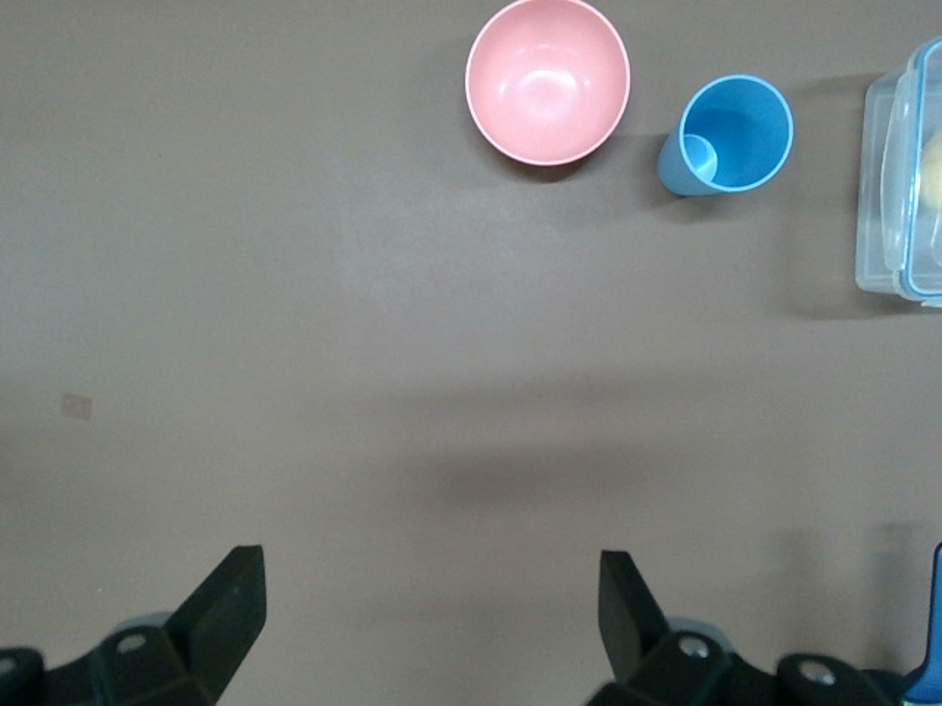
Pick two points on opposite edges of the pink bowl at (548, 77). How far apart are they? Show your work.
Physical span ≈ 13.5 cm
Edge pixels: (465, 83), (629, 83)
Apparent span = 629 - 465 = 164 px
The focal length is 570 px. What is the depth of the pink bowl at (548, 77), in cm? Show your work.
Distance from the camera = focal length × physical span / apparent span = 570 × 13.5 / 164 = 46.9 cm
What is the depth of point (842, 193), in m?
0.522
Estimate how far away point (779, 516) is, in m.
0.556
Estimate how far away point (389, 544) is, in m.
0.571
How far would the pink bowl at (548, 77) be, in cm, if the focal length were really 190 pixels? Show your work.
Distance from the camera = focal length × physical span / apparent span = 190 × 13.5 / 164 = 15.6 cm
